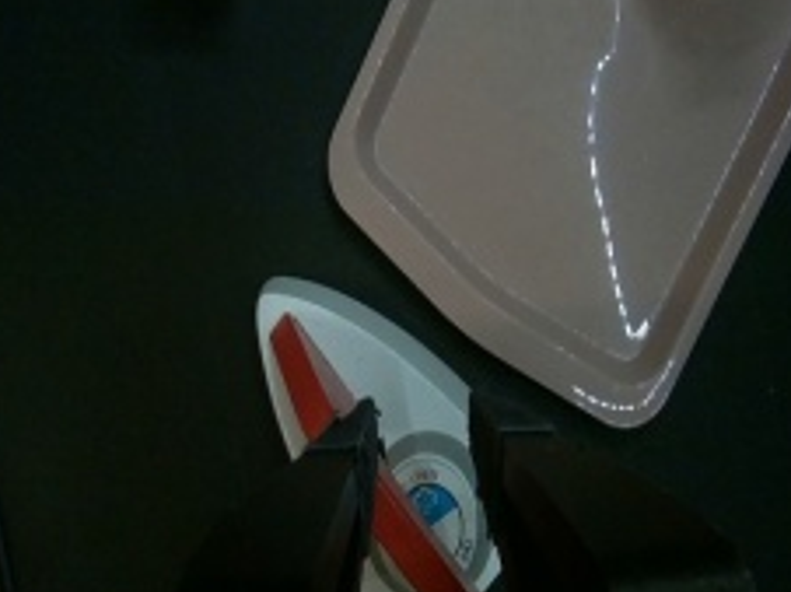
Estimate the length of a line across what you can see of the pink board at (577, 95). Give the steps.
Physical span ≈ 15.5 cm
Edges: (389, 6), (768, 187)
Apparent span = sqrt((768 - 389)^2 + (187 - 6)^2) = 420 px
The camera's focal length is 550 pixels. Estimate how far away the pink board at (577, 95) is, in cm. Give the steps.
Depth = focal length * physical span / apparent span = 550 * 15.5 / 420 = 20.3 cm
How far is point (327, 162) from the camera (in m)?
0.219
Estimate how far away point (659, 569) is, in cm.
7.3
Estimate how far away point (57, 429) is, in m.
0.220
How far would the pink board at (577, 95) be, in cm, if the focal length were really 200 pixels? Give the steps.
Depth = focal length * physical span / apparent span = 200 * 15.5 / 420 = 7.4 cm
